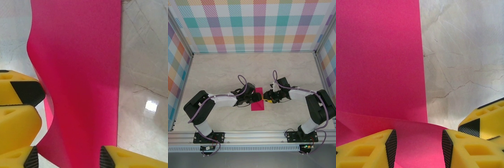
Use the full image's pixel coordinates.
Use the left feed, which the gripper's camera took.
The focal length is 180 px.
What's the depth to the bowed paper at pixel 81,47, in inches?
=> 4.9 in
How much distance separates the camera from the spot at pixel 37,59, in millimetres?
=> 171 mm
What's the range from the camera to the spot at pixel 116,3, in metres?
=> 0.097 m
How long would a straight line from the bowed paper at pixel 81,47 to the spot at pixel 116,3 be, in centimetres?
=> 3.8 cm
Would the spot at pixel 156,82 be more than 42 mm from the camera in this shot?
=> yes
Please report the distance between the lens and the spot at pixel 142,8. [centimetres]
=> 8.9 cm
